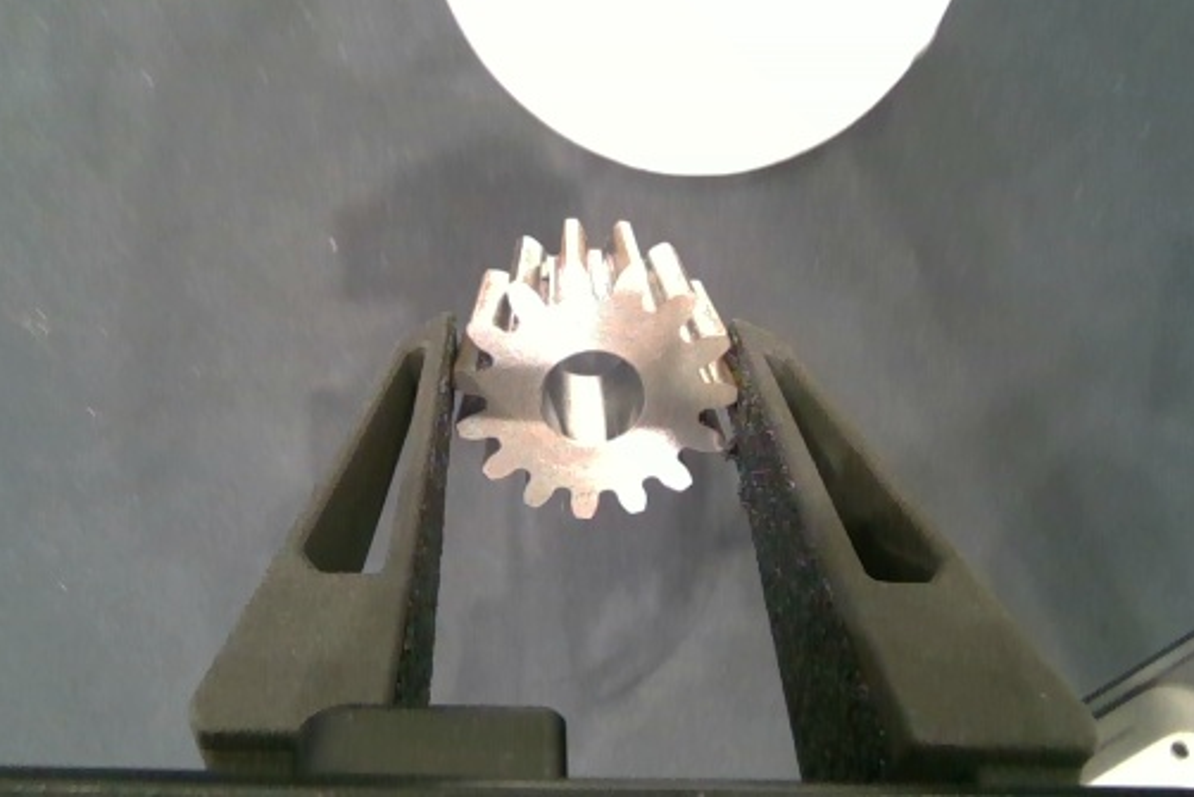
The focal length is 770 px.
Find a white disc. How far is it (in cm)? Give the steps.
Pixel: (688, 60)
Opposite edges: (479, 58), (916, 58)
Apparent size = 916 - 479 = 437 px
Real size ≈ 11.3 cm
Depth = focal length · real size / apparent size = 770 · 11.3 / 437 = 19.9 cm
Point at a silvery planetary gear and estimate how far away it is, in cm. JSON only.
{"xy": [591, 398], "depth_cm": 12.5}
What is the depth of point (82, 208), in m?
0.19
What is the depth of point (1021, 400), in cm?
23.0
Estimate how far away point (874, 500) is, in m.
0.09
